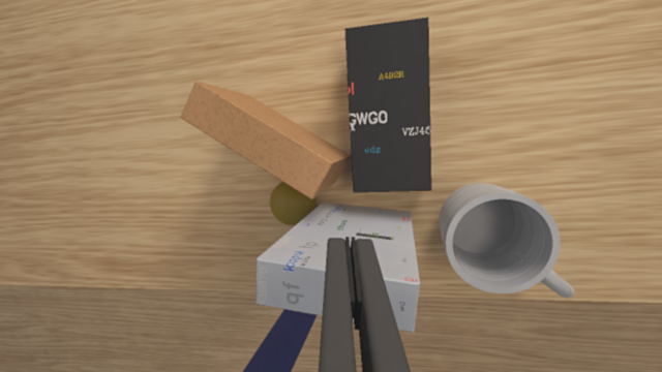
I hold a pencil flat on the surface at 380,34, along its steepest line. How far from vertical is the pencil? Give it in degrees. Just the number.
90

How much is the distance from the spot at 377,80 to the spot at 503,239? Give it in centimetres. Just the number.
17.6

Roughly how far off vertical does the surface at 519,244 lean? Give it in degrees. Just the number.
3

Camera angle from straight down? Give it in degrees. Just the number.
15

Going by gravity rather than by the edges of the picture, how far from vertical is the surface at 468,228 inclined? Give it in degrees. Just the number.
90

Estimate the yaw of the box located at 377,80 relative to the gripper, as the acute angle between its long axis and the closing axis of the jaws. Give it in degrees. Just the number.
84

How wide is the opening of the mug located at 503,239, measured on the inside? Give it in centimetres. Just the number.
6.4

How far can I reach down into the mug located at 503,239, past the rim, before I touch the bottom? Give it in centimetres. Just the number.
6.4

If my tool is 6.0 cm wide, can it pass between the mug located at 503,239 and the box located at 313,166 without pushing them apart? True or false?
true

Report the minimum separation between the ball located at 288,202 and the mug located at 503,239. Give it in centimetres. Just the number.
10.9

